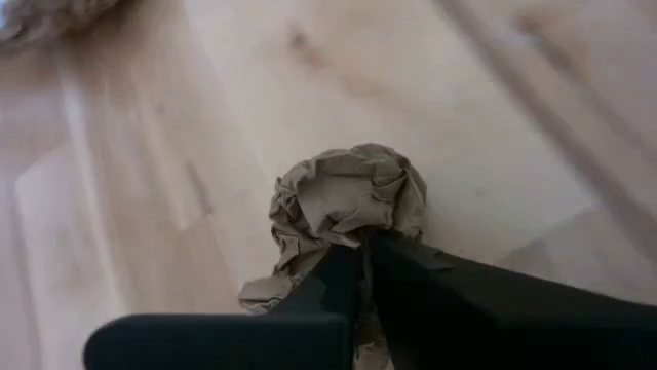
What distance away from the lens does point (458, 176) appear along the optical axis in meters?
0.109

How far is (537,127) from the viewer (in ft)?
0.343

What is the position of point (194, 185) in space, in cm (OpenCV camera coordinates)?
(-5.7, -0.1, 14.0)

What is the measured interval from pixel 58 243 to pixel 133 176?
52 mm

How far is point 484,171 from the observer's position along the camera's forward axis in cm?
10.7

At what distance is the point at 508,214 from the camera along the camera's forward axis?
0.336 feet

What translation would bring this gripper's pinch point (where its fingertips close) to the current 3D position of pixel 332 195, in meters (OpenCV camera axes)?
(-0.010, -0.016, -0.011)

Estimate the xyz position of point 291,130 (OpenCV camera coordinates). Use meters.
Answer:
(-0.015, -0.023, 0.132)

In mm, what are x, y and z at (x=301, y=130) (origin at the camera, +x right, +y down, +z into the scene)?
(-11, -23, 130)

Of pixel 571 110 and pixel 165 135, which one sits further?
pixel 165 135

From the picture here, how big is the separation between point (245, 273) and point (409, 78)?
0.311 ft

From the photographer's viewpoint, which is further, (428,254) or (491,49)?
(491,49)

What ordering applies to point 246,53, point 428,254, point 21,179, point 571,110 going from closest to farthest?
1. point 428,254
2. point 571,110
3. point 246,53
4. point 21,179

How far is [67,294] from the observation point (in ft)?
0.491

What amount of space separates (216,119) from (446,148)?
3.78 inches

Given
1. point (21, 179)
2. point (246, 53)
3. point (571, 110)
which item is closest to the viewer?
point (571, 110)

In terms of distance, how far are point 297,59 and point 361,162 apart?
0.065m

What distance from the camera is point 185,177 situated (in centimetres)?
14.3

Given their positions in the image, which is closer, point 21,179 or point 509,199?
point 509,199

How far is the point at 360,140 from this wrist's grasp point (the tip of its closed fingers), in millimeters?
38

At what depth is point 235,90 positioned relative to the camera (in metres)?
0.144

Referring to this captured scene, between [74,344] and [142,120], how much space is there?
0.104 metres

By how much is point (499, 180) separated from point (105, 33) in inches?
8.22

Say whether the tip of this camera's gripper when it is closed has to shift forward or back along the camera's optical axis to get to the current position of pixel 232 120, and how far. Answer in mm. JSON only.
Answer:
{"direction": "forward", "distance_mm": 32}

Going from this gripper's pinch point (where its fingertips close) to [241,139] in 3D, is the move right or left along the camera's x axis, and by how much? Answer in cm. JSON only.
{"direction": "left", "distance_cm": 4.7}

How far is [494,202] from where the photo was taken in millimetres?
104

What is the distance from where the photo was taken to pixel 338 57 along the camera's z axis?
132 millimetres
